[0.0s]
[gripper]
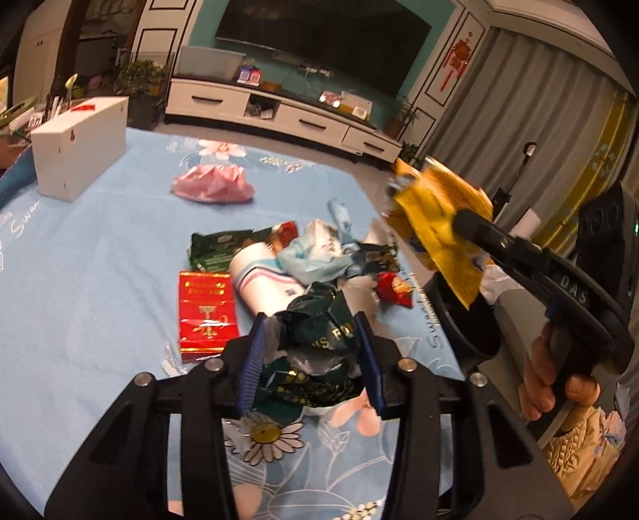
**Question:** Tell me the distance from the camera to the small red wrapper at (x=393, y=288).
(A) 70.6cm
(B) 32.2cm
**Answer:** B

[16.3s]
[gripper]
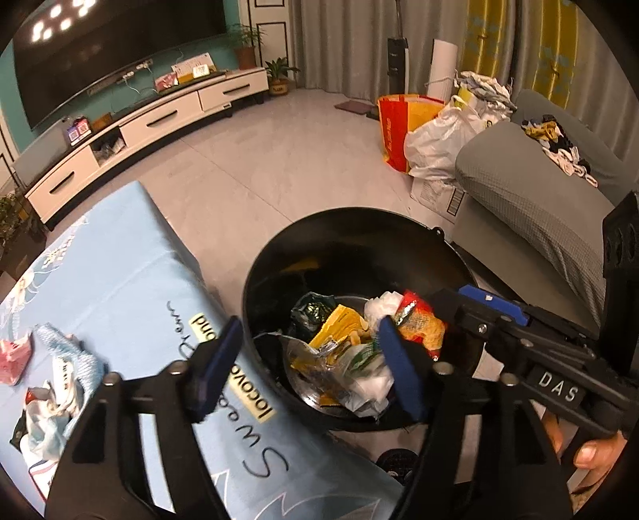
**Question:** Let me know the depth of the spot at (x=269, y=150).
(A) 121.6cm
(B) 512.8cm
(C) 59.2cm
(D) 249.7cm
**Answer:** A

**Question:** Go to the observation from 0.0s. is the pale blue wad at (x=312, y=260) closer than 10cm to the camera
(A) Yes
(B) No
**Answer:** B

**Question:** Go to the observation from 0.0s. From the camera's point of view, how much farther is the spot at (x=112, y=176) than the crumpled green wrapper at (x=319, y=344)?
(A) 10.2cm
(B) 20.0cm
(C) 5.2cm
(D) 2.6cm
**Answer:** B

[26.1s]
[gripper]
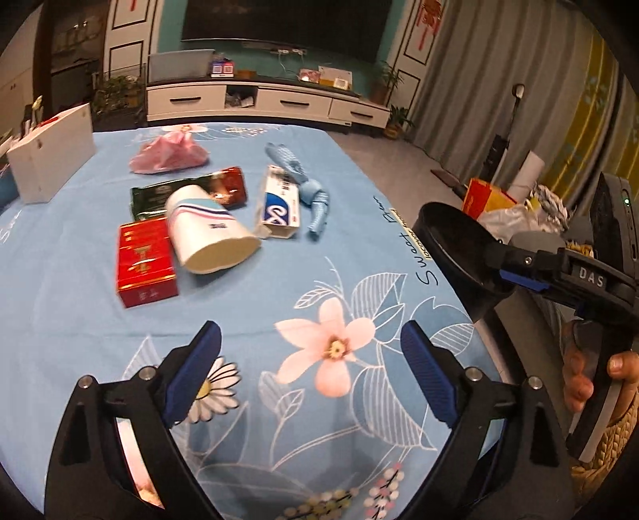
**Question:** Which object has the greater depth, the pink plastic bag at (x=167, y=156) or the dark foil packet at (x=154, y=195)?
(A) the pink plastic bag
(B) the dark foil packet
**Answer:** A

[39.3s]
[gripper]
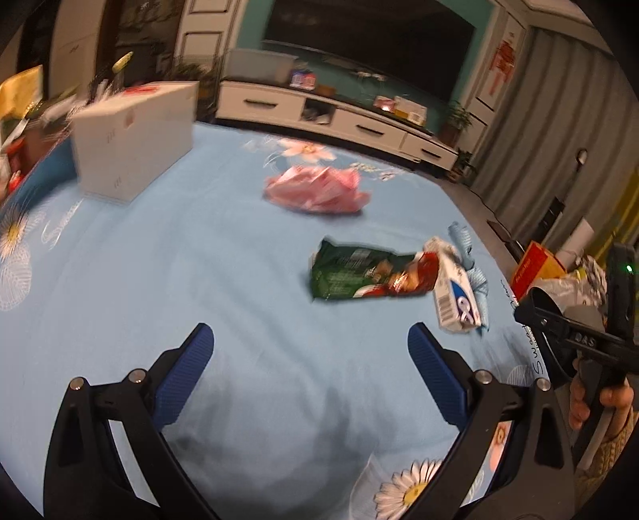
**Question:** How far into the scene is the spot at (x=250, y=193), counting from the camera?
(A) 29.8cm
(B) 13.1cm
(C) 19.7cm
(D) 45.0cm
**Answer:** A

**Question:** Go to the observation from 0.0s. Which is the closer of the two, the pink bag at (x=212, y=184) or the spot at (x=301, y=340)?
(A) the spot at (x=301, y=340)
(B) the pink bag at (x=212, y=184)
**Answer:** A

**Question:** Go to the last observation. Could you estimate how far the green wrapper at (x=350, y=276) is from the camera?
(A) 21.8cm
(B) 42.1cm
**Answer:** A

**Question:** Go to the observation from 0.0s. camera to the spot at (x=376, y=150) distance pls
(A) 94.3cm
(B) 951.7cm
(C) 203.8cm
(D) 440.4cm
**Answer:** C

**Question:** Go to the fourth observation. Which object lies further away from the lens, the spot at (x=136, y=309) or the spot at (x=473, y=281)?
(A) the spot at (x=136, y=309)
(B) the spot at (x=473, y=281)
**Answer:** B

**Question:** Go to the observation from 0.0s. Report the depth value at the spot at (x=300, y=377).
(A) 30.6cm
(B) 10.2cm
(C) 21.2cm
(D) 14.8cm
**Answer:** B

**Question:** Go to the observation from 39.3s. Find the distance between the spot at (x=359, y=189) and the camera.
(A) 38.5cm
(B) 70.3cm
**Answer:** A

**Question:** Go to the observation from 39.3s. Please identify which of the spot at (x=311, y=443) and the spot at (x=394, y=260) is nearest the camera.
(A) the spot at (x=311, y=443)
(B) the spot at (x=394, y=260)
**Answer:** A

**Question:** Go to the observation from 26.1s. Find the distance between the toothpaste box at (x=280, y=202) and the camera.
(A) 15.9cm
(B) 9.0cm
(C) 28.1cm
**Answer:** C

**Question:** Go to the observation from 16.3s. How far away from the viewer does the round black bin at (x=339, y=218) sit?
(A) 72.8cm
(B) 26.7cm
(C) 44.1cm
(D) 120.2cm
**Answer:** B

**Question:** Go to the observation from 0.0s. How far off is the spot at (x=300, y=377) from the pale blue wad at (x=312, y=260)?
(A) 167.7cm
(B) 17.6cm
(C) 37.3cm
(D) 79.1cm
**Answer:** B

